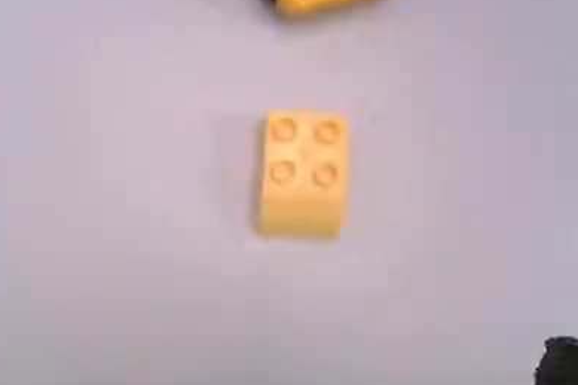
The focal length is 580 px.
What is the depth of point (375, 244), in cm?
23.7
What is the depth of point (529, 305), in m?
0.236
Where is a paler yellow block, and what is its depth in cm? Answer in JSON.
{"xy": [302, 201], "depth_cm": 21.7}
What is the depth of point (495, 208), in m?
0.243
